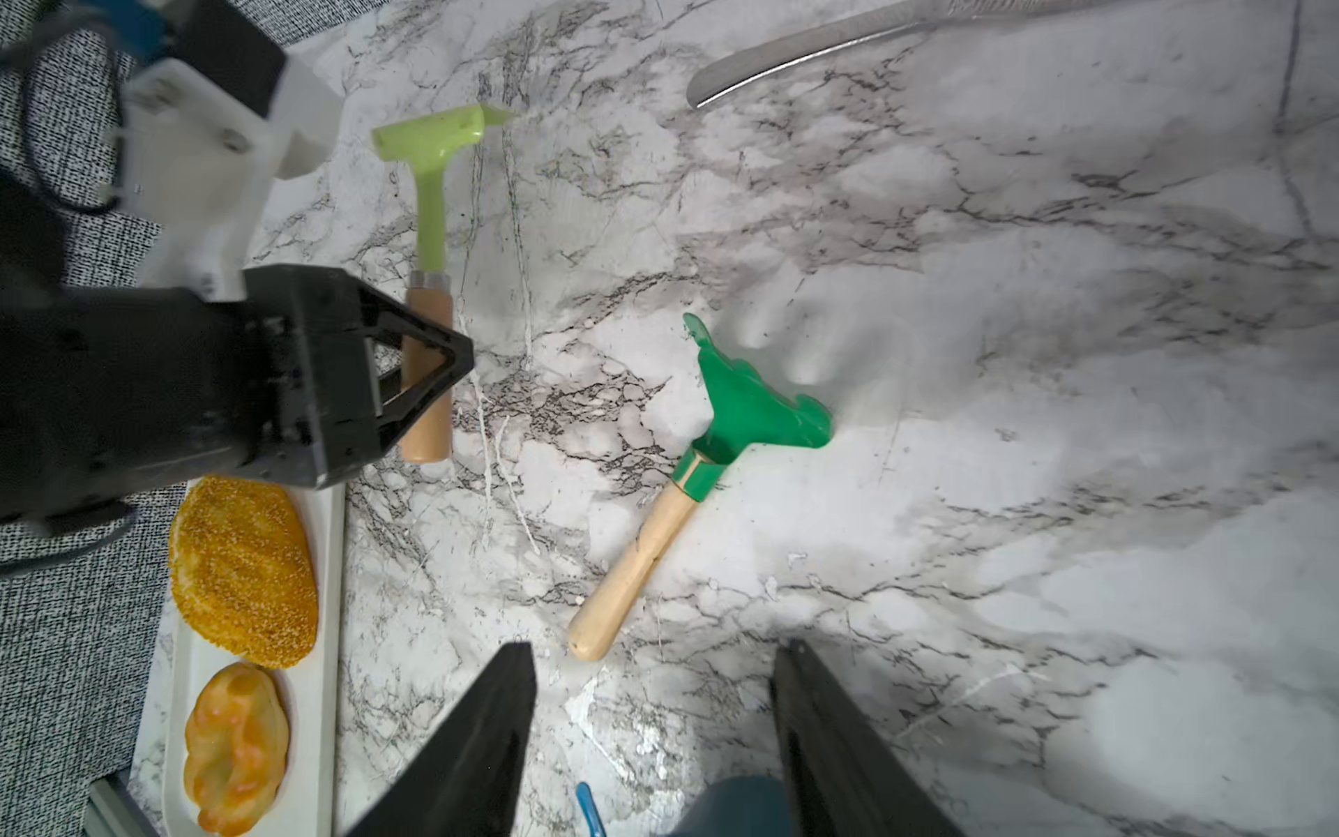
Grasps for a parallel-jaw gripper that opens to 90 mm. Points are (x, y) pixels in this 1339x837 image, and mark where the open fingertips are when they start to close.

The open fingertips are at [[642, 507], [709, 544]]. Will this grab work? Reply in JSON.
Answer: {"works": true}

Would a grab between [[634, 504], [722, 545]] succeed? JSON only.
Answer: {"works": true}

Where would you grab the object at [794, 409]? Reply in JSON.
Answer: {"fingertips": [[651, 485], [723, 527]]}

